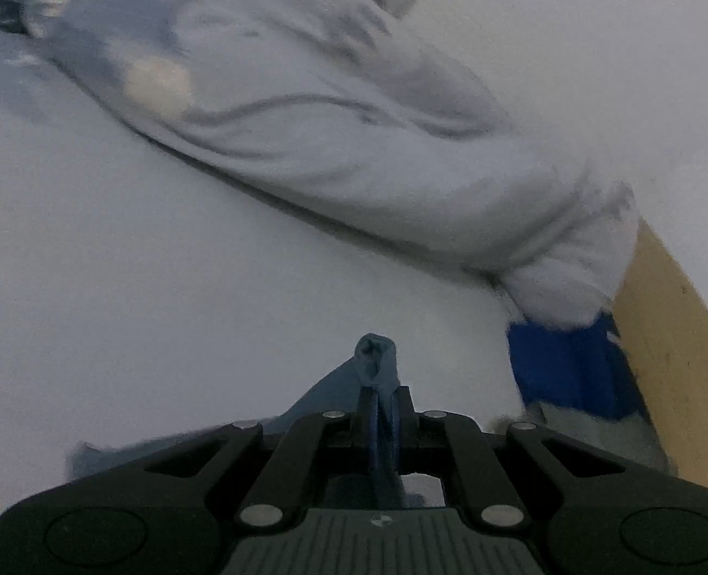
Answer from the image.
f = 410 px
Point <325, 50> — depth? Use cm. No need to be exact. 53 cm
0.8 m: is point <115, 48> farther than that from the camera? no
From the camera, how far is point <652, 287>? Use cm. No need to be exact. 96 cm
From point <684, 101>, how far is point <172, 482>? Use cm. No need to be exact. 150 cm
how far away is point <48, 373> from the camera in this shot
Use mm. 197 mm
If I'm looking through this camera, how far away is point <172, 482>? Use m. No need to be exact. 0.07 m
